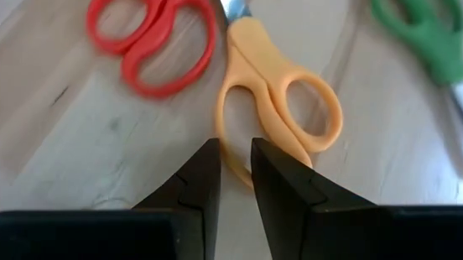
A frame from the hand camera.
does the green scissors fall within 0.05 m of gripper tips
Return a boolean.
False
